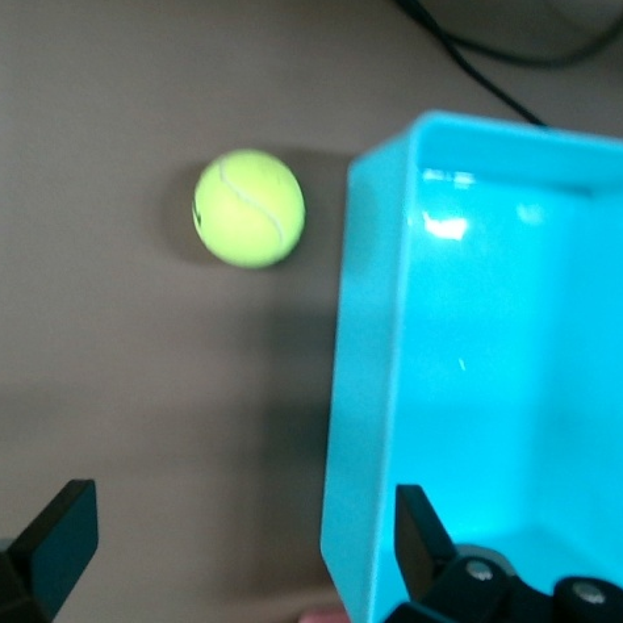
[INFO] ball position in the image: (249, 208)
